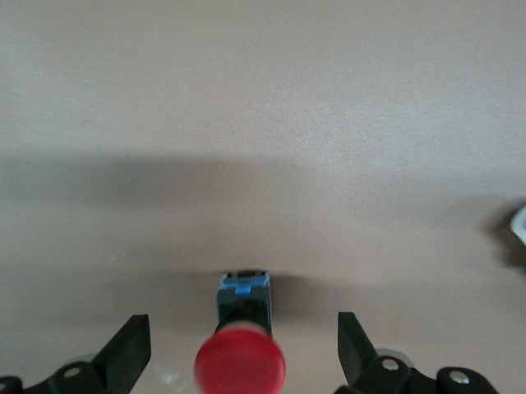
For alignment with the round red-capped button, how much vertical motion in the tool frame does the gripper need, in metres? Format: JSON Use signs: + is up.
=> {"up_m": -0.006}
What's the range from the camera to the round red-capped button, in metres? Format: JSON
=> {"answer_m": 0.138}
